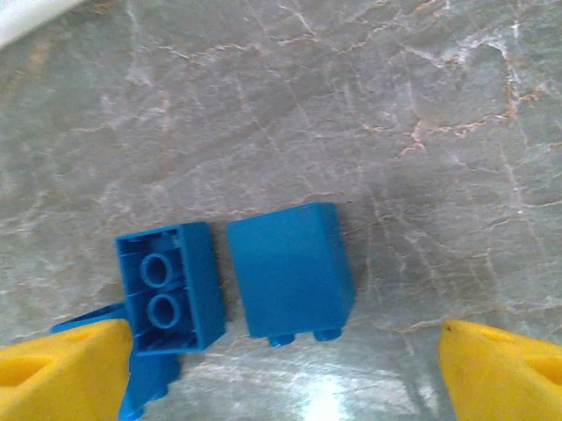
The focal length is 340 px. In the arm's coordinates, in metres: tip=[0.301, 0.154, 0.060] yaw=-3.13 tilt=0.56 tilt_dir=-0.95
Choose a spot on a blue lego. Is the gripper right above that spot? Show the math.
Blue lego: pixel (291, 267)
Spot straight below the gripper: (299, 322)
Gap right in the image ~ -0.002 m
Gap up in the image ~ 0.016 m
Image right, in the arm's axes = (cos(yaw), sin(yaw)) = (cos(-3.13), sin(-3.13)) = (-1.000, -0.012)
Image up, in the arm's axes = (-sin(yaw), cos(yaw)) = (0.012, -1.000)
Move = gap right * image right + gap up * image up = -0.002 * (-1.000, -0.012) + 0.016 * (0.012, -1.000) = (0.002, -0.016) m
New position = tip + move = (0.301, 0.154) + (0.002, -0.016) = (0.303, 0.138) m
Distance to move = sqrt(0.002**2 + (-0.016)**2) = 0.016 m
Lined up (within 0.02 m)? 0.016 < 0.02, so yes
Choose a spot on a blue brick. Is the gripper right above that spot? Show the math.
Blue brick: pixel (153, 372)
Spot straight below the gripper: (299, 322)
Gap right in the image ~ -0.067 m
Gap up in the image ~ -0.033 m
Image right, in the arm's axes = (cos(yaw), sin(yaw)) = (cos(-3.13), sin(-3.13)) = (-1.000, -0.012)
Image up, in the arm's axes = (-sin(yaw), cos(yaw)) = (0.012, -1.000)
Move = gap right * image right + gap up * image up = -0.067 * (-1.000, -0.012) + (-0.033) * (0.012, -1.000) = (0.067, 0.034) m
New position = tip + move = (0.301, 0.154) + (0.067, 0.034) = (0.368, 0.188) m
Distance to move = sqrt(0.067**2 + 0.034**2) = 0.075 m
Lined up (within 0.02 m)? 0.075 >= 0.02, so no
